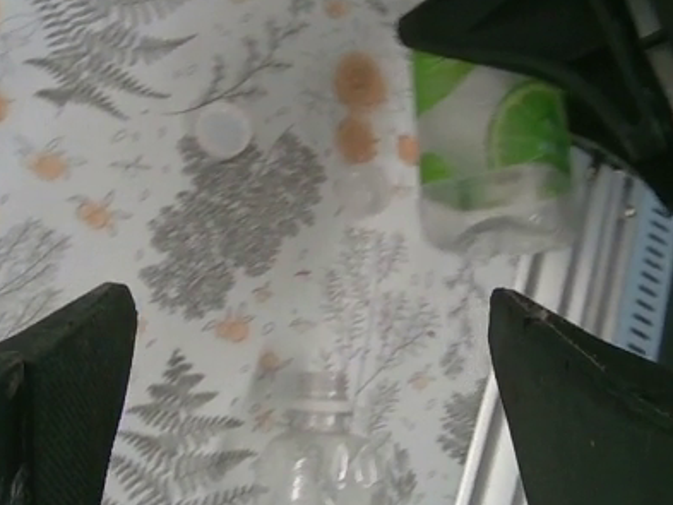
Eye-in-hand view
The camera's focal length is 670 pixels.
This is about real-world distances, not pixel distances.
The vector from the spot at pixel [21, 52] to the spot at pixel [84, 93] has a length of 3.9 cm.
The range from the camera to the spot at pixel [21, 52] is 34.7 cm.
The distance of the spot at pixel [233, 100] from the spot at pixel [19, 310] is about 16.7 cm.
The spot at pixel [435, 139] sits 27.0 cm from the camera.
